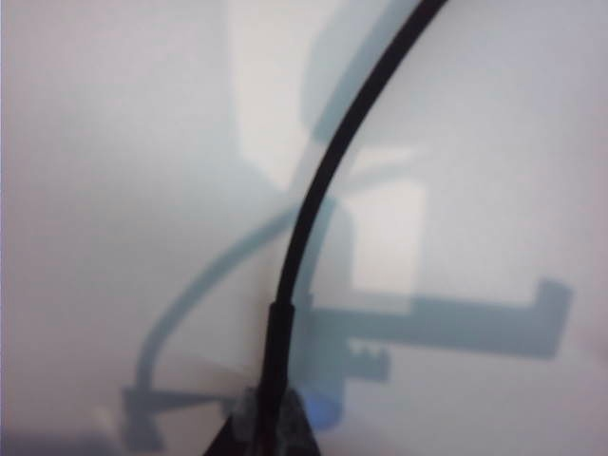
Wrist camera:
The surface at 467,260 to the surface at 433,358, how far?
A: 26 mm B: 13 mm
A
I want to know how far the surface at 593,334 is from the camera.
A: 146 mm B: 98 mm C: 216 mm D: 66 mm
B
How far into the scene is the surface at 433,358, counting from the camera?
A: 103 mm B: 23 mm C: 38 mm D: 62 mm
A
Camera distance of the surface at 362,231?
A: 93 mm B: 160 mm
A
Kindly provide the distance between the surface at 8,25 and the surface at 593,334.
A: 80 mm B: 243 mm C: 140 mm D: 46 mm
C
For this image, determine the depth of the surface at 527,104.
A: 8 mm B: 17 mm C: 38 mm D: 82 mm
D
